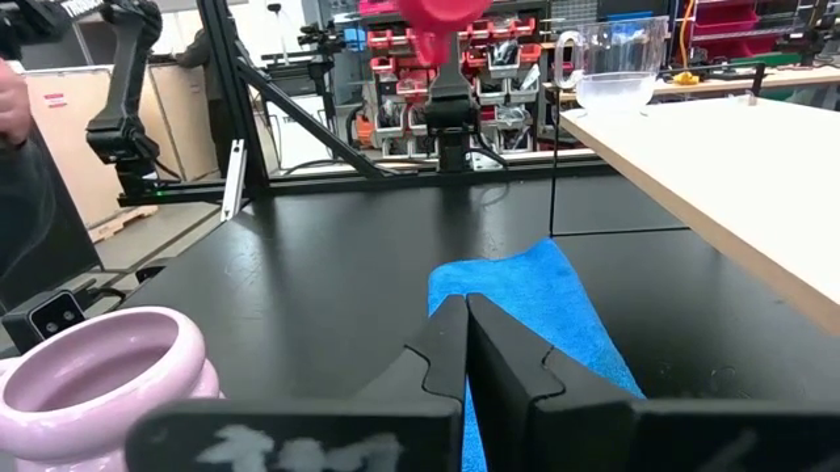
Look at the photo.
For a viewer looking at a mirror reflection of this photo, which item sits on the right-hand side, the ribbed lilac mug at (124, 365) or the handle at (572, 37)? the ribbed lilac mug
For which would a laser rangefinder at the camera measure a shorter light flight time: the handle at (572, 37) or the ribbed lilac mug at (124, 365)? the ribbed lilac mug
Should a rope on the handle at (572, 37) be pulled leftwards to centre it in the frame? yes
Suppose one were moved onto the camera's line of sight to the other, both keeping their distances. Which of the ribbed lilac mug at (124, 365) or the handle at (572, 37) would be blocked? the handle
